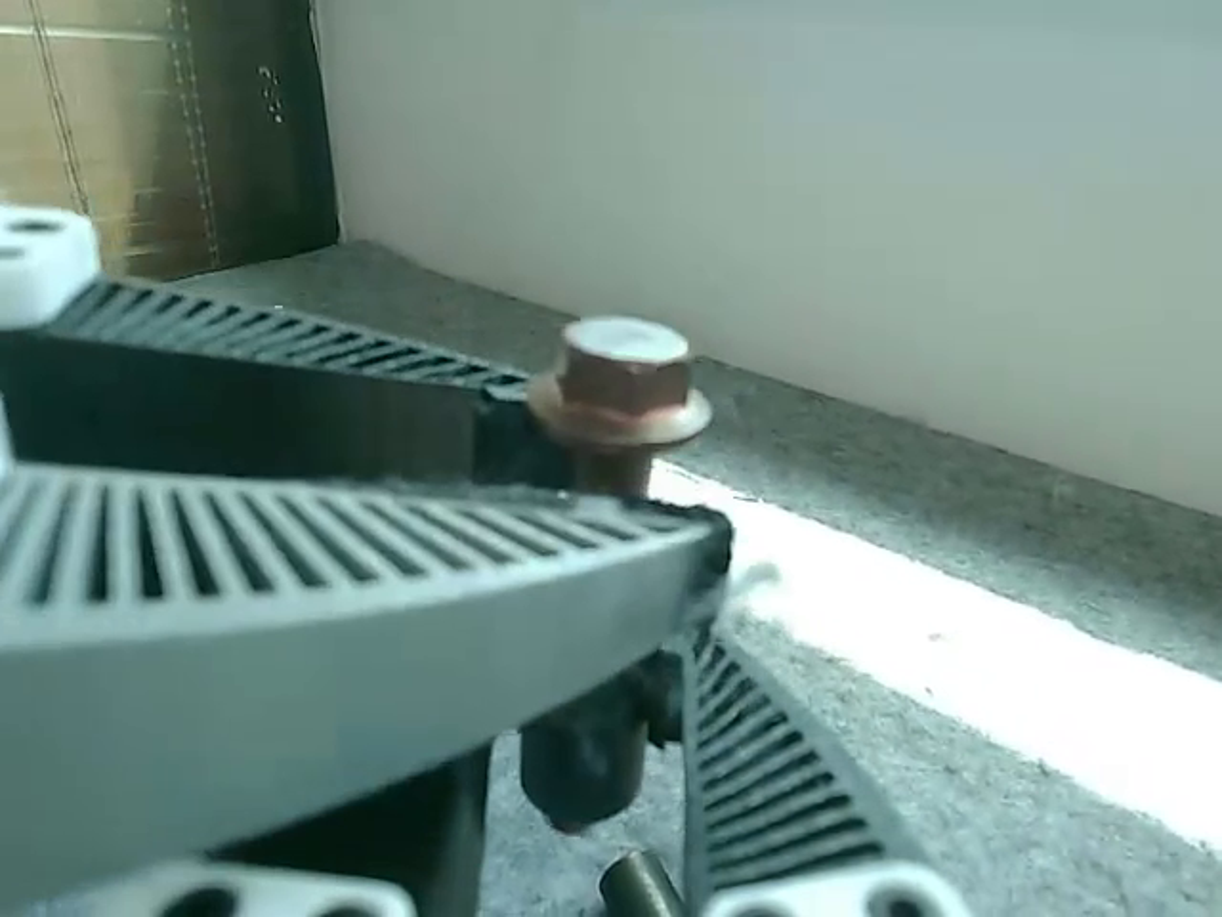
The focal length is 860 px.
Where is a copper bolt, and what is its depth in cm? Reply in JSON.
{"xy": [617, 400], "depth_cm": 9.6}
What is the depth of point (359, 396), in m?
0.103
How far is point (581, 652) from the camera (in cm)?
8.2
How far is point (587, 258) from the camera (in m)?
0.603
